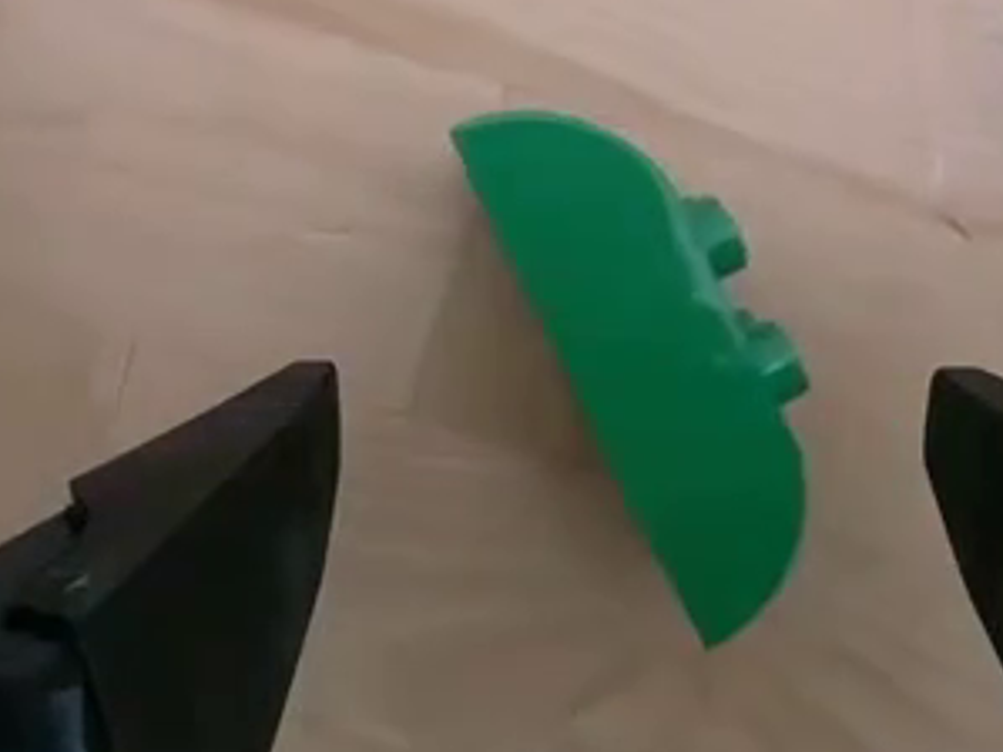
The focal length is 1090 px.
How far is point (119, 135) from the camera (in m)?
0.153
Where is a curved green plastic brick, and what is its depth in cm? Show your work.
Position in the image: (655, 367)
Opposite edges: (556, 111), (785, 577)
Span in pixels = √((785 − 556)² + (577 − 111)²) = 519 px
Real span ≈ 6.0 cm
Distance from the camera = focal length × real span ÷ span in pixels = 1090 × 6.0 ÷ 519 = 12.6 cm
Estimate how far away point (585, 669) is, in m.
0.155
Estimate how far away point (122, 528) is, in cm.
7.1
